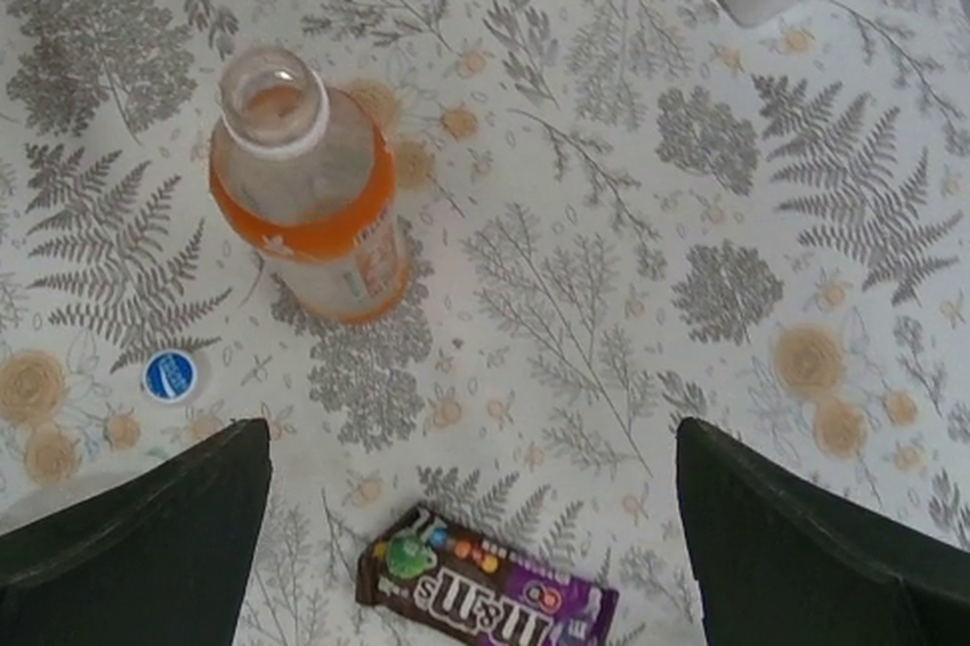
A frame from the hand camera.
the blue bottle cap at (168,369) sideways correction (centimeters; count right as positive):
-16.1
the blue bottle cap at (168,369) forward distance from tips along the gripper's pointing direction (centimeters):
16.7
